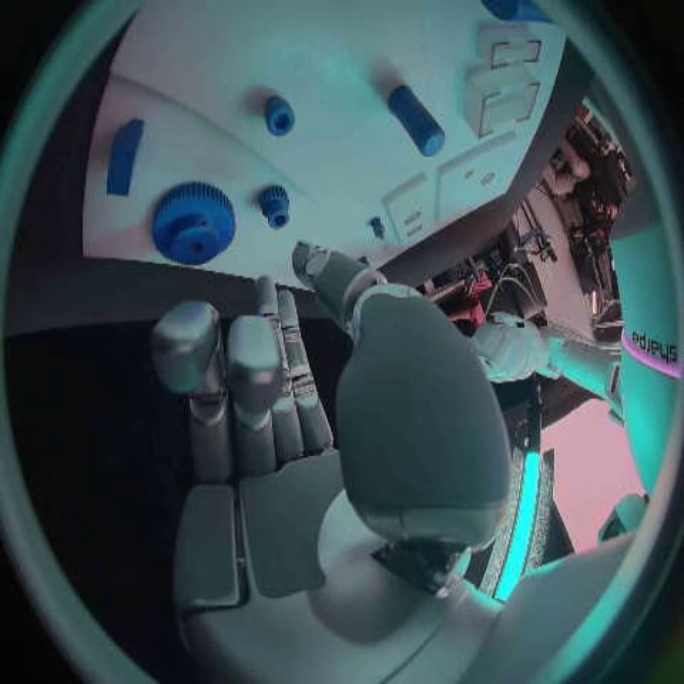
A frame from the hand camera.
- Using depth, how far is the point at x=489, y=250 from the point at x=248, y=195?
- around 775 mm
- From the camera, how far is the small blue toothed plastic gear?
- around 97 mm
